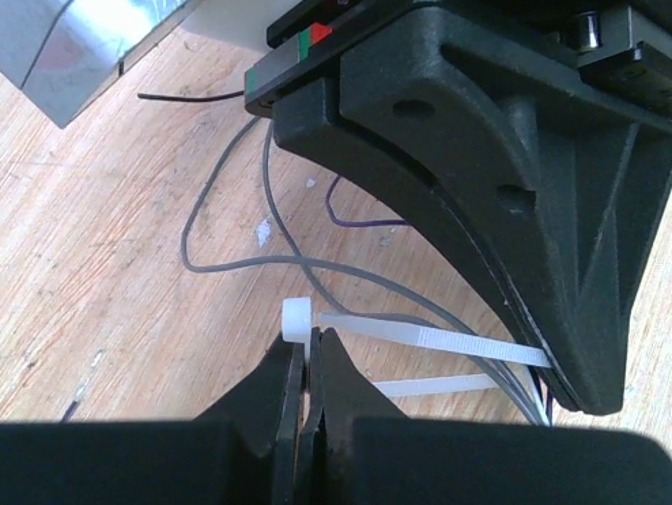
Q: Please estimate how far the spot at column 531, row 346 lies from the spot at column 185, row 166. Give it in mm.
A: 228 millimeters.
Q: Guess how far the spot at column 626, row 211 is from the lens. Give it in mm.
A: 139 millimeters.
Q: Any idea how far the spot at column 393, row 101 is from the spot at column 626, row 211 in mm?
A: 79 millimeters.
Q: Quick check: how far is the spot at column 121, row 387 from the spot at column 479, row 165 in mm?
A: 208 millimeters.
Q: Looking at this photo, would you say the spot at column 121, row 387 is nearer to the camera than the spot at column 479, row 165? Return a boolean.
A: False
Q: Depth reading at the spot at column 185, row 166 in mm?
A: 307 millimeters.
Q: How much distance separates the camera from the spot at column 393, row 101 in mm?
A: 95 millimeters.
